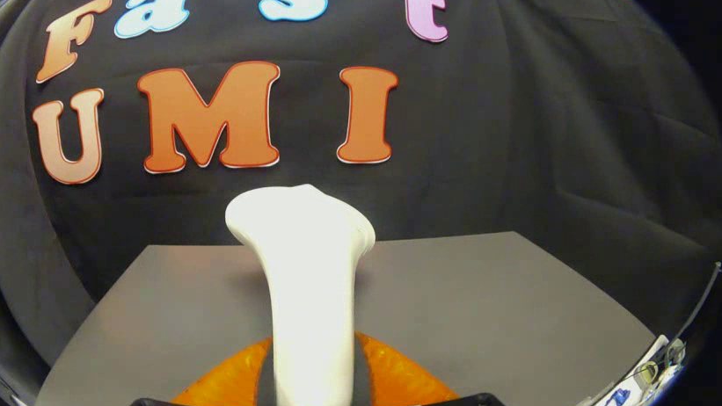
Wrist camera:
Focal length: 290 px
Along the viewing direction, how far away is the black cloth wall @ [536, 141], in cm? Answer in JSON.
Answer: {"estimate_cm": 89.7}
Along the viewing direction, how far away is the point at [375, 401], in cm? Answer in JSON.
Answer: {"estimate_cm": 7.8}
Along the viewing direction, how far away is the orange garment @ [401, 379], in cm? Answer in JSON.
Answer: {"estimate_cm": 9.3}
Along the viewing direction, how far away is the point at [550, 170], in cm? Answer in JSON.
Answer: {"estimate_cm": 87.5}
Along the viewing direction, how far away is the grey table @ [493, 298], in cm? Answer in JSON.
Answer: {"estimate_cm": 26.0}
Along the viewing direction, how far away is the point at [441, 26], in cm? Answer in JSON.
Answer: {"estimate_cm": 75.3}
